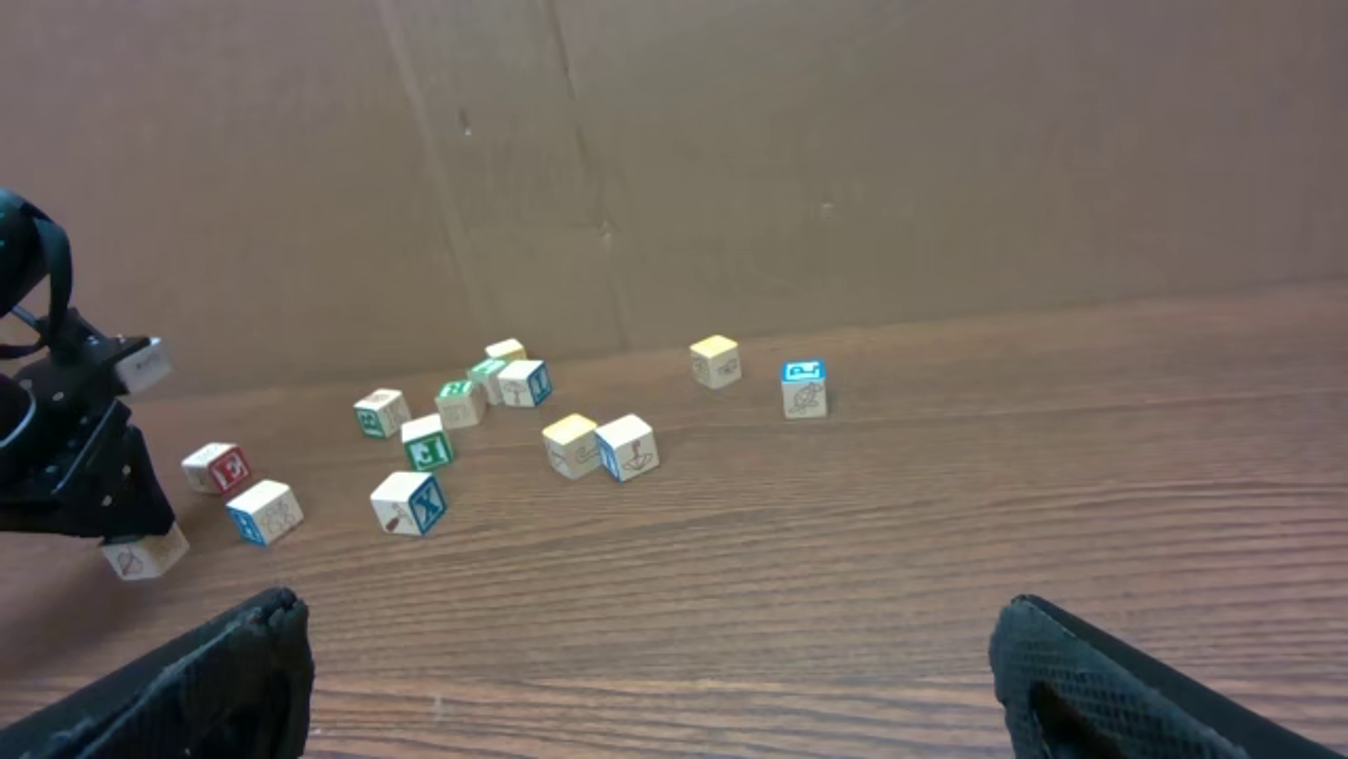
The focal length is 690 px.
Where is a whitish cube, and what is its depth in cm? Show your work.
Location: (264, 509)
Edges: (250, 487), (281, 535)
Apparent span = √((281 - 250)² + (535 - 487)²) = 57 px
Physical span ≈ 4.0 cm
Depth = focal length × physical span / apparent span = 690 × 4.0 / 57 = 48.4 cm
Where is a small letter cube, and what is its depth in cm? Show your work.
Location: (803, 372)
Edges: (802, 361), (805, 415)
Apparent span = √((805 - 802)² + (415 - 361)²) = 54 px
Physical span ≈ 3.9 cm
Depth = focal length × physical span / apparent span = 690 × 3.9 / 54 = 49.8 cm
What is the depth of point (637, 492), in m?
0.44
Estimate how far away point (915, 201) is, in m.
0.56
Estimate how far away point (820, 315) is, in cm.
61.8
